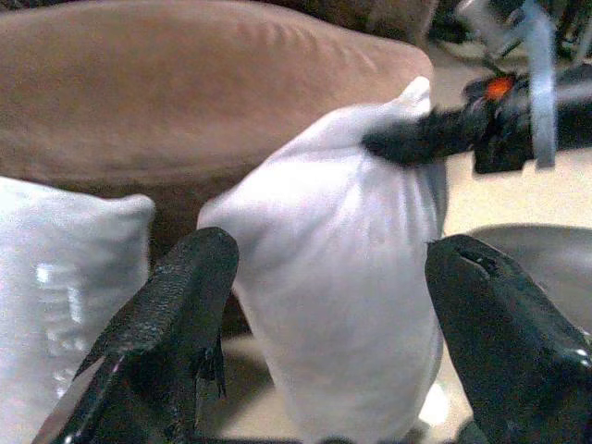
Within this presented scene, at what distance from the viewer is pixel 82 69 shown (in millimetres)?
357

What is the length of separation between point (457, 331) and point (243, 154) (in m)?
0.285

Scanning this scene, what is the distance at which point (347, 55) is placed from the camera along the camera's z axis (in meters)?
0.440

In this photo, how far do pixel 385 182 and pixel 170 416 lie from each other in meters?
0.255

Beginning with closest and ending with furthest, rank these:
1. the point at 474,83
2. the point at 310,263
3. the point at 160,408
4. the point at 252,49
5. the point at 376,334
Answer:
the point at 160,408, the point at 474,83, the point at 310,263, the point at 376,334, the point at 252,49

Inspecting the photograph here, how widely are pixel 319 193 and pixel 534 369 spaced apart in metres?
0.229

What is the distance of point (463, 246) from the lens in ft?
0.288

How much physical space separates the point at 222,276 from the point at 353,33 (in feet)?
1.709

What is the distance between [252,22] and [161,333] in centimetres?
47.8

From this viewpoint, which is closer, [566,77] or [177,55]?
[566,77]

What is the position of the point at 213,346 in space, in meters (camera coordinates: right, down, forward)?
(-0.019, 0.027, 0.081)

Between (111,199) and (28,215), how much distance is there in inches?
3.04

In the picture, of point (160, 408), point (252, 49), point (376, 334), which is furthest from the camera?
point (252, 49)

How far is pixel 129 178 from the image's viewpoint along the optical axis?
0.328 meters

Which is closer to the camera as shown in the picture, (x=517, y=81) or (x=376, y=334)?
(x=517, y=81)

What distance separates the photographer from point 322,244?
0.289m

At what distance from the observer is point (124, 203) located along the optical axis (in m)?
0.270

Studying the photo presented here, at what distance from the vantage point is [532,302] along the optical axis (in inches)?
2.64

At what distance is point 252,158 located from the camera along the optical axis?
0.347 metres

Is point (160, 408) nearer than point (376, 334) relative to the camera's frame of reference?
Yes

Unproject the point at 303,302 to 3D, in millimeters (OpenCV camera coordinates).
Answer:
(3, 66, 311)

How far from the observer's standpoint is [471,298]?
79 millimetres

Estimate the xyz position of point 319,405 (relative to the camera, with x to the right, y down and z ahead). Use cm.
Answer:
(2.1, 19.4, 40.0)
